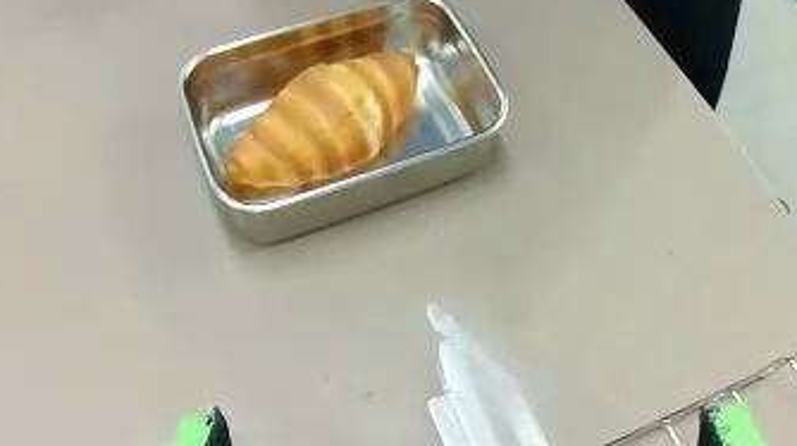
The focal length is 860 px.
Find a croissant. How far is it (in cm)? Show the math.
Pixel: (344, 110)
Endpoints: (231, 152), (413, 95)
Size in pixels = sqrt((413 - 231)**2 + (152 - 95)**2) = 191 px
Physical size ~ 12.3 cm
Depth = focal length * physical size / size in pixels = 860 * 12.3 / 191 = 55.4 cm
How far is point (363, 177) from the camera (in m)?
0.50
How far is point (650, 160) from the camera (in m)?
0.56
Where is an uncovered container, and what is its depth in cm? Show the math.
Pixel: (232, 79)
Endpoints: (315, 23), (379, 206)
Size in pixels = sqrt((379 - 315)**2 + (206 - 23)**2) = 194 px
Physical size ~ 12.8 cm
Depth = focal length * physical size / size in pixels = 860 * 12.8 / 194 = 56.7 cm
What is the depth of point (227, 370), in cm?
47.6
